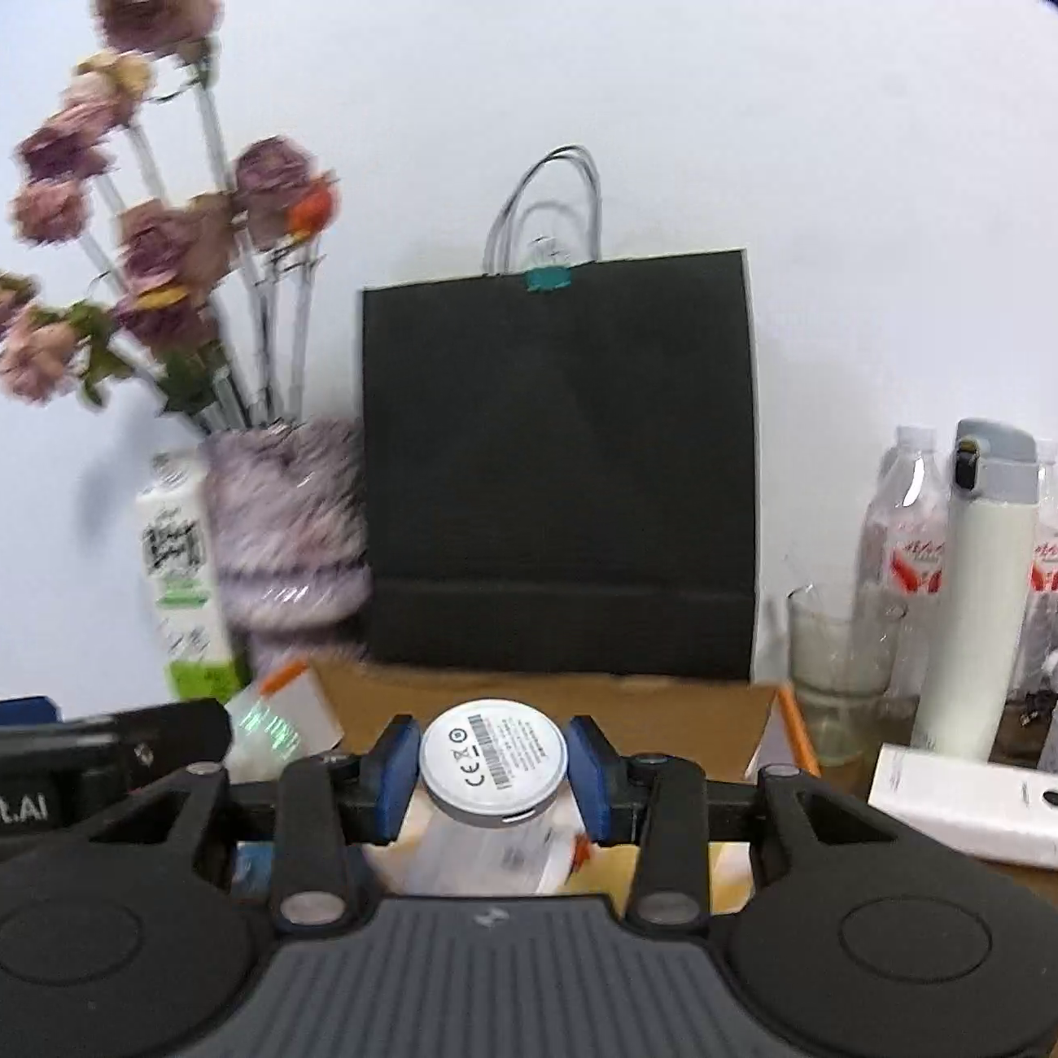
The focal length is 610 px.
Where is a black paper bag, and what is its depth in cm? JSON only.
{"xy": [562, 446], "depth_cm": 35.9}
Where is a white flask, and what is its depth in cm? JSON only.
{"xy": [996, 468], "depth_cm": 24.9}
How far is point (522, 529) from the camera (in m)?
0.38
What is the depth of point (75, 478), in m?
0.61
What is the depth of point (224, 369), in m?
0.37
